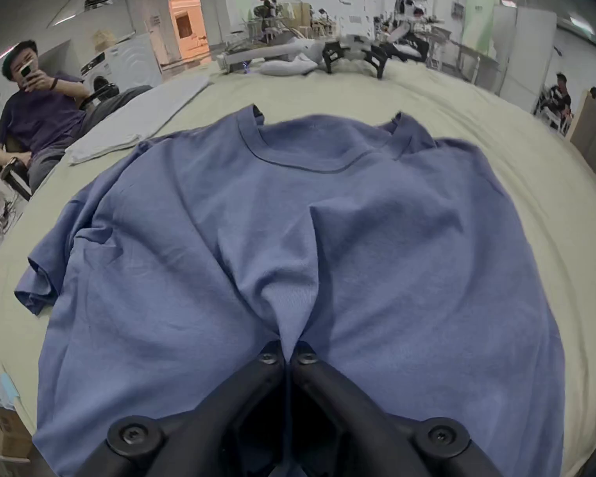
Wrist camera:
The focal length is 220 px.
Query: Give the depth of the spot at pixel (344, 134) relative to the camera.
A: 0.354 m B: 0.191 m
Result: B
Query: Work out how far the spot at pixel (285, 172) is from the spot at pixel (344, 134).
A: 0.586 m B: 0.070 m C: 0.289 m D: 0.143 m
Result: B
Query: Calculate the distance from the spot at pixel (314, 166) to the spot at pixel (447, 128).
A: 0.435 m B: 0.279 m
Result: B
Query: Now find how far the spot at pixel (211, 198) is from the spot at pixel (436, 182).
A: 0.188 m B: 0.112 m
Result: A
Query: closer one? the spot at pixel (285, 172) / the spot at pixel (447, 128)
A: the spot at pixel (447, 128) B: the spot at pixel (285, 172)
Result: B
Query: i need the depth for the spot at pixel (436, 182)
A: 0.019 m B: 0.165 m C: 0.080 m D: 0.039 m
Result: B
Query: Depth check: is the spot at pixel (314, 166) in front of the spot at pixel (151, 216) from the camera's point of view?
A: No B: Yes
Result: A
